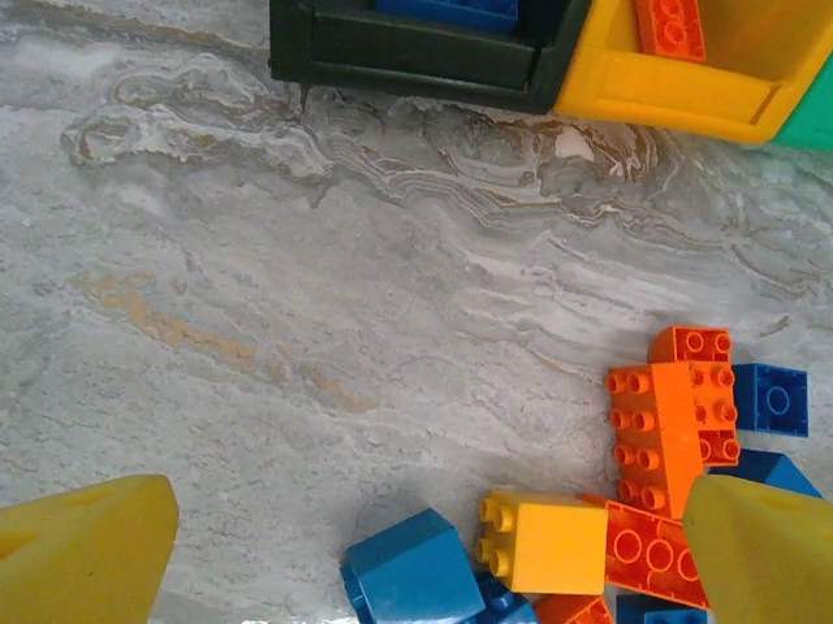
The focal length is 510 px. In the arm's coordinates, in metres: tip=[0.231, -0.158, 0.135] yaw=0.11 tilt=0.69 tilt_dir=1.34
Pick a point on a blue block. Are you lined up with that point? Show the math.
Blue block: pixel (409, 572)
Spot straight below the gripper: (349, 456)
Error right in the picture: about 0.018 m
Error up in the picture: about -0.037 m
Picture right, in the arm's axes = (cos(yaw), sin(yaw)) = (cos(0.11), sin(0.11)) = (0.994, 0.110)
Picture up, in the arm's axes = (-sin(yaw), cos(yaw)) = (-0.110, 0.994)
Move = error right * picture right + error up * picture up = 0.018 * (0.994, 0.110) + (-0.037) * (-0.110, 0.994) = (0.022, -0.035) m
Goal = tip + move = (0.231, -0.158) + (0.022, -0.035) = (0.253, -0.193) m
Length of the move = sqrt(0.022^2 + (-0.035)^2) = 0.041 m
Lined up (within 0.02 m)? 0.041 >= 0.02, so no
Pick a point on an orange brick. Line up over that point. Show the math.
Orange brick: pixel (652, 416)
Spot straight below the gripper: (349, 456)
Error right in the picture: about 0.123 m
Error up in the picture: about 0.016 m
Picture right, in the arm's axes = (cos(yaw), sin(yaw)) = (cos(0.11), sin(0.11)) = (0.994, 0.110)
Picture up, in the arm's axes = (-sin(yaw), cos(yaw)) = (-0.110, 0.994)
Move = error right * picture right + error up * picture up = 0.123 * (0.994, 0.110) + 0.016 * (-0.110, 0.994) = (0.121, 0.029) m
Goal = tip + move = (0.231, -0.158) + (0.121, 0.029) = (0.352, -0.129) m
Length of the move = sqrt(0.121^2 + 0.029^2) = 0.124 m
Already lined up (within 0.02 m)? 0.124 >= 0.02, so no
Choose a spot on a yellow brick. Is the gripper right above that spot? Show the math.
Yellow brick: pixel (542, 542)
Spot straight below the gripper: (349, 456)
Error right in the picture: about 0.069 m
Error up in the picture: about -0.031 m
Picture right, in the arm's axes = (cos(yaw), sin(yaw)) = (cos(0.11), sin(0.11)) = (0.994, 0.110)
Picture up, in the arm's axes = (-sin(yaw), cos(yaw)) = (-0.110, 0.994)
Move = error right * picture right + error up * picture up = 0.069 * (0.994, 0.110) + (-0.031) * (-0.110, 0.994) = (0.072, -0.023) m
Goal = tip + move = (0.231, -0.158) + (0.072, -0.023) = (0.303, -0.181) m
Length of the move = sqrt(0.072^2 + (-0.023)^2) = 0.076 m
Lined up (within 0.02 m)? 0.076 >= 0.02, so no
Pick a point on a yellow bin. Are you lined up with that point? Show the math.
Yellow bin: pixel (768, 46)
Spot straight below the gripper: (349, 456)
Error right in the picture: about 0.190 m
Error up in the picture: about 0.191 m
Picture right, in the arm's axes = (cos(yaw), sin(yaw)) = (cos(0.11), sin(0.11)) = (0.994, 0.110)
Picture up, in the arm's axes = (-sin(yaw), cos(yaw)) = (-0.110, 0.994)
Move = error right * picture right + error up * picture up = 0.190 * (0.994, 0.110) + 0.191 * (-0.110, 0.994) = (0.168, 0.211) m
Goal = tip + move = (0.231, -0.158) + (0.168, 0.211) = (0.399, 0.053) m
Length of the move = sqrt(0.168^2 + 0.211^2) = 0.270 m
Lined up (within 0.02 m)? 0.270 >= 0.02, so no
